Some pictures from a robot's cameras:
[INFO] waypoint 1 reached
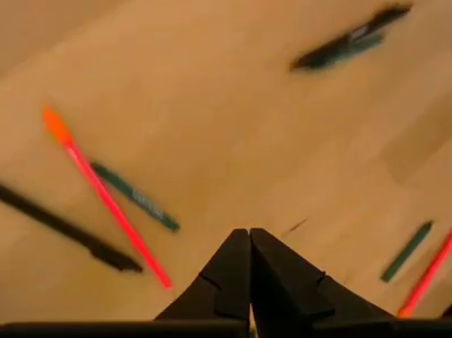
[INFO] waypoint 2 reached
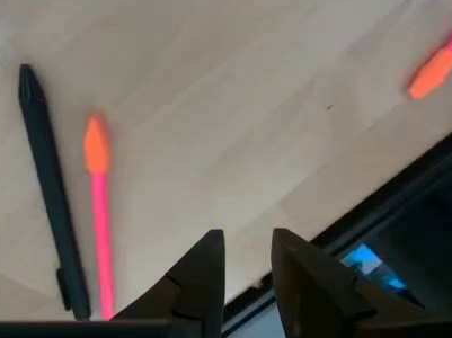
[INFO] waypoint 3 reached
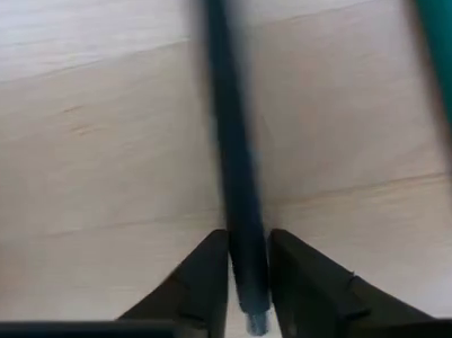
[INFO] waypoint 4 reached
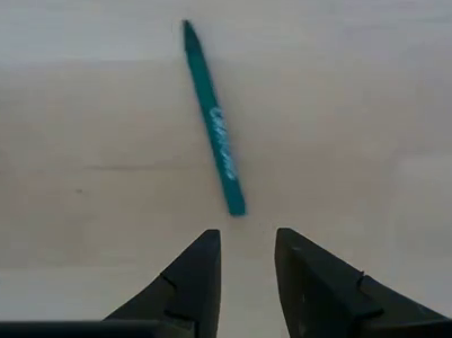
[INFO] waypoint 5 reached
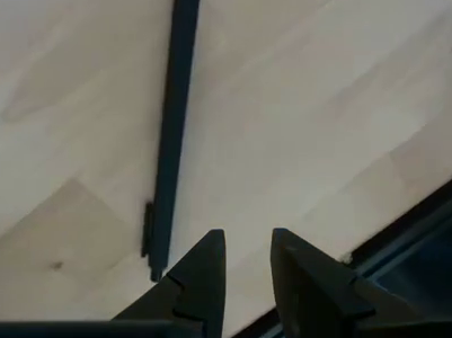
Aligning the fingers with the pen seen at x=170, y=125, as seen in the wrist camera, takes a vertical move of 2.5 cm up.
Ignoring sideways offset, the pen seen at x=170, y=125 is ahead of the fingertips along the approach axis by 6.3 cm.
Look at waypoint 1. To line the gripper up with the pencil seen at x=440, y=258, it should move 25.6 cm to the right and 17.0 cm down.
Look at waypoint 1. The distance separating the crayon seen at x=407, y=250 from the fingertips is 37.0 cm.
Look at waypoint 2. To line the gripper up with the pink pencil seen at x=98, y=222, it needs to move 6.7 cm to the left.
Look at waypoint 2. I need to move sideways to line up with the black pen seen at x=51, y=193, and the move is 8.3 cm to the left.
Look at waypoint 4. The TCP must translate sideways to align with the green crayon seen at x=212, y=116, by 1.0 cm to the left.
